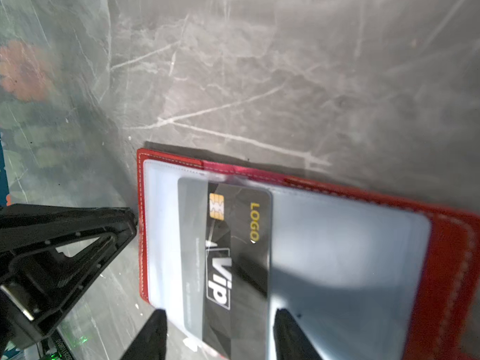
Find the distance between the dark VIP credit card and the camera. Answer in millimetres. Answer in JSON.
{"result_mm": 121}
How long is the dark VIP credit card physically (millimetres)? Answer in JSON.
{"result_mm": 90}
